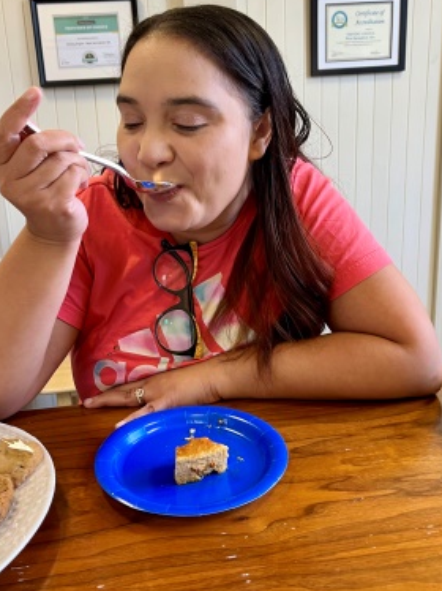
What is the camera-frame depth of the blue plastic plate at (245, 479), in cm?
74.2
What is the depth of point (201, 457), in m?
0.71
